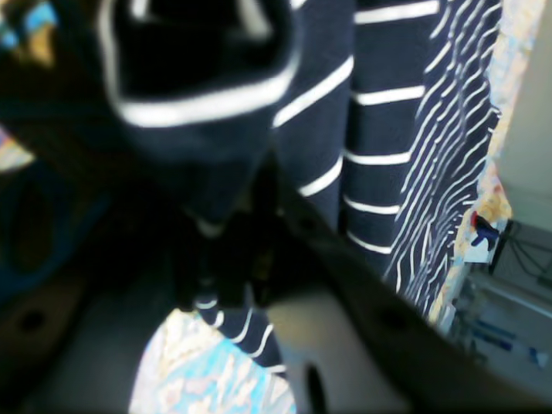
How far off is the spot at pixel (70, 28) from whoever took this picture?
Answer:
Around 74mm
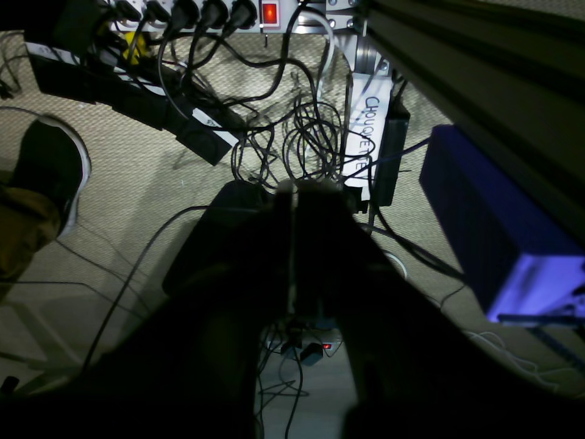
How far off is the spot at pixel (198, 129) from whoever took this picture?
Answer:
Around 619mm
